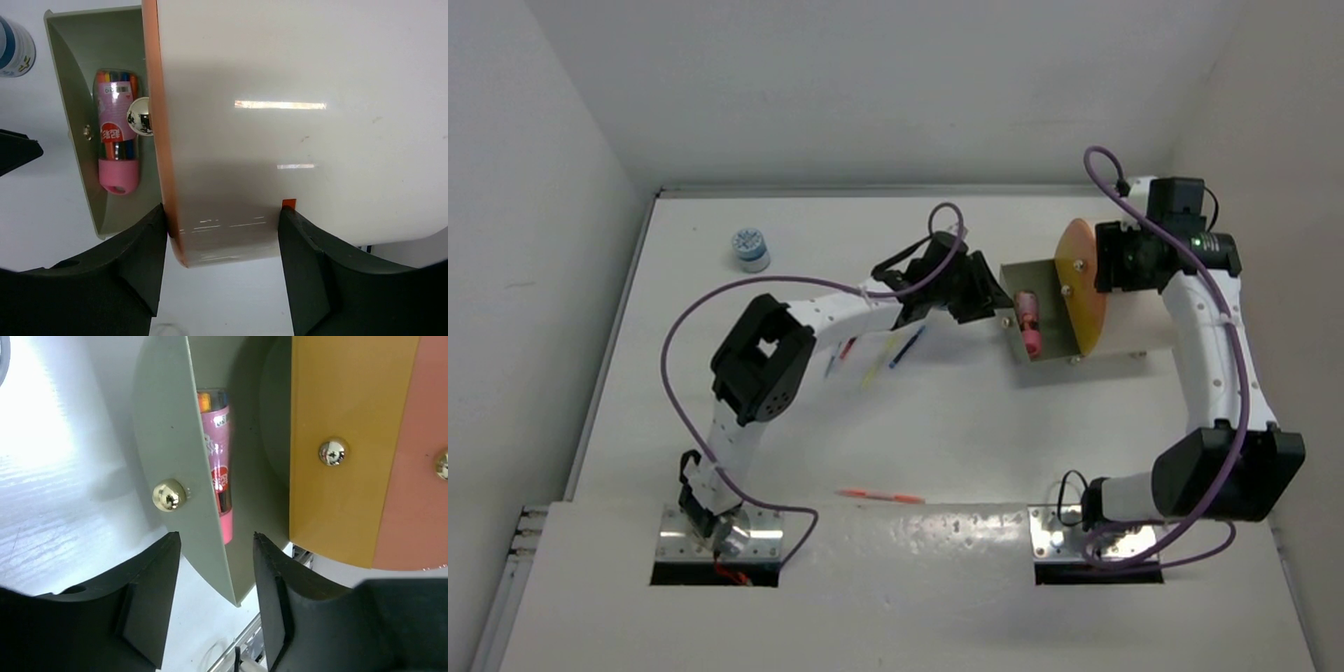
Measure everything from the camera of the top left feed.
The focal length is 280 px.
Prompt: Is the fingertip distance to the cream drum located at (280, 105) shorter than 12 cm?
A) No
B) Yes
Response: B

